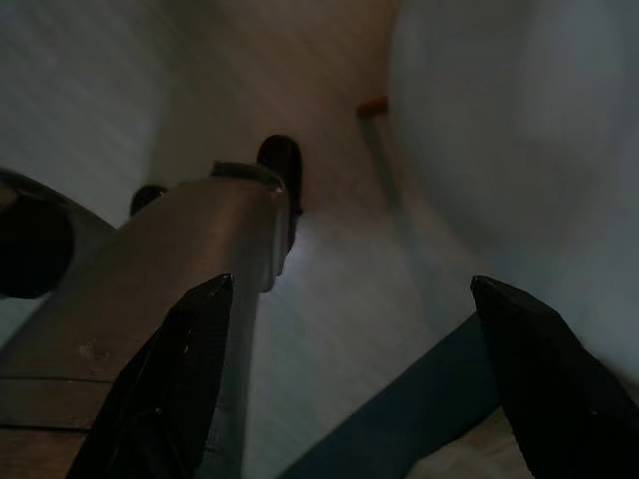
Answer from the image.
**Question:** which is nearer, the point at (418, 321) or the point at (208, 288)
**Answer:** the point at (208, 288)

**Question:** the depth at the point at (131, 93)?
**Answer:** about 0.582m

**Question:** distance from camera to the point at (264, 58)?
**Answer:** about 0.577m

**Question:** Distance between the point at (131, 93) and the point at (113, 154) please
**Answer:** about 0.093m

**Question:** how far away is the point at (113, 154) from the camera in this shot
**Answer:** about 0.599m

